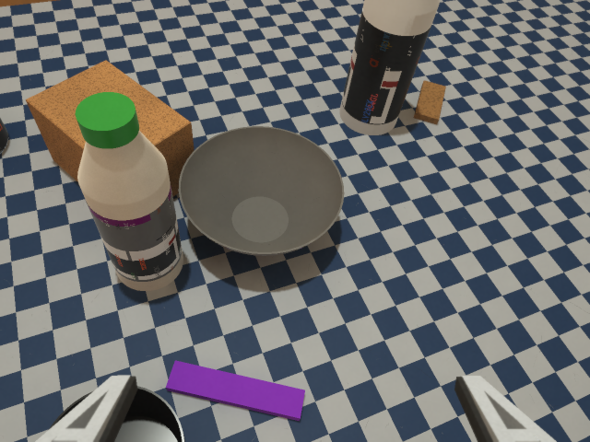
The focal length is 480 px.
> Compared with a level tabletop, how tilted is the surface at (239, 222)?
0 deg
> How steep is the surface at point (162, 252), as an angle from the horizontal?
90 deg
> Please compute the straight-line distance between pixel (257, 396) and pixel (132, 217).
14.3 cm
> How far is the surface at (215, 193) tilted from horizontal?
46 deg
